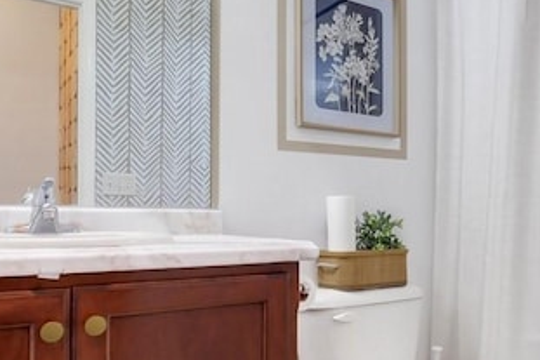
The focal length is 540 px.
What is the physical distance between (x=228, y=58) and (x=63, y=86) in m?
0.47

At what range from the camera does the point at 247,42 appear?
1.79 m

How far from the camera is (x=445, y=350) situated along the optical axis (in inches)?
77.3

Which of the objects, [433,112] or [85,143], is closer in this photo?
[85,143]

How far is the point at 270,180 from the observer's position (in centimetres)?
179

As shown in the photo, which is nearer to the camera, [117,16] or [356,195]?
[117,16]

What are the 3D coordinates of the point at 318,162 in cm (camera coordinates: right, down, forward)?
(18, -6, 188)

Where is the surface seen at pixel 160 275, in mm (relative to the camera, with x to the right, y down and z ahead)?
(-178, 164, 931)

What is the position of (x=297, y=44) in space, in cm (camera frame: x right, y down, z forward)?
(11, -44, 187)

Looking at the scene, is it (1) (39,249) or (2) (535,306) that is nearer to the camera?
(1) (39,249)

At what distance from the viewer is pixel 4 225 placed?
1.42 meters

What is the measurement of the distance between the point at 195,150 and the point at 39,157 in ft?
1.33

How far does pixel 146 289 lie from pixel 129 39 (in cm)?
95

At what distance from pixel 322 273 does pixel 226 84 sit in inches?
26.0

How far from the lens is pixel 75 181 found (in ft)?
5.05

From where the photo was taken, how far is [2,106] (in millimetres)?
1494

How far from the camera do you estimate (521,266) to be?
164 cm

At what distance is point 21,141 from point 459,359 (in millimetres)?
1588

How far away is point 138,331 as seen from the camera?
0.91 metres

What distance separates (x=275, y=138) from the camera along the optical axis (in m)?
1.81

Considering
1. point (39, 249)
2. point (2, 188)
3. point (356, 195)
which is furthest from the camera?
point (356, 195)

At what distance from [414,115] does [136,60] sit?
1.04 metres

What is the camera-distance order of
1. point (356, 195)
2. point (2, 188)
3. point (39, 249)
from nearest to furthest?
point (39, 249)
point (2, 188)
point (356, 195)
